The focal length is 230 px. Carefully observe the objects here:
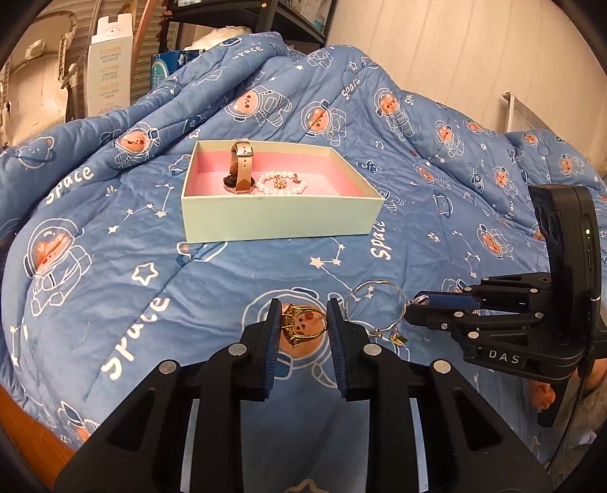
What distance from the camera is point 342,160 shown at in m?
0.302

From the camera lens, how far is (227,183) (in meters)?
0.272

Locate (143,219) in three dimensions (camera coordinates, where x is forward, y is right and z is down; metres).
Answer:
(0.195, -0.160, -0.026)

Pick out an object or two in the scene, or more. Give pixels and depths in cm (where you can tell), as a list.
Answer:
- watch [238,168]: 24.8 cm
- white carton [110,64]
- blue space-print quilt [113,273]: 14.0 cm
- pearl bracelet [280,184]
- gold ring [303,325]

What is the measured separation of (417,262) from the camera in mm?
246

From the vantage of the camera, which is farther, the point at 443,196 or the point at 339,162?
the point at 443,196

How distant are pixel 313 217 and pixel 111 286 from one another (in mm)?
188

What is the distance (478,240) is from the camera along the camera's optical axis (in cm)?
33.2

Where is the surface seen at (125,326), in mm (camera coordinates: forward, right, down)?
(116, -119, 55)

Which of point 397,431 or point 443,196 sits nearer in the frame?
point 397,431

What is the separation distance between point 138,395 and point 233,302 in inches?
4.44

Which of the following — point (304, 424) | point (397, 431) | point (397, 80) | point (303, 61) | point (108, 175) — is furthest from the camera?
point (397, 80)

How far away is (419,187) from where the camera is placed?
0.414 meters

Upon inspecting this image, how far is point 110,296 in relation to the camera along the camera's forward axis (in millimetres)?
126

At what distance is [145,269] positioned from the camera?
155 millimetres

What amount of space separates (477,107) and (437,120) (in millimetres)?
957

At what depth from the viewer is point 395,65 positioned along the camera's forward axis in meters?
0.978

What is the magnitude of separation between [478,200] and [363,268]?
0.530 m
